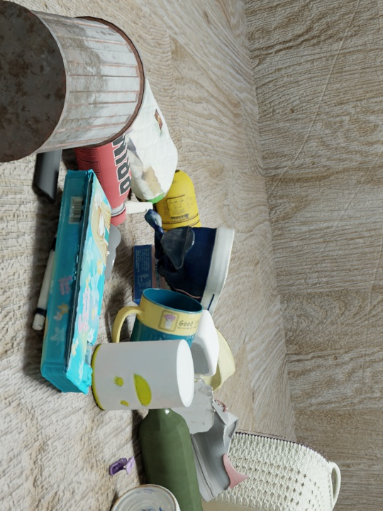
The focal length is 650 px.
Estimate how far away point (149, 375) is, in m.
0.747
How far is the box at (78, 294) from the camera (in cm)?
69.3
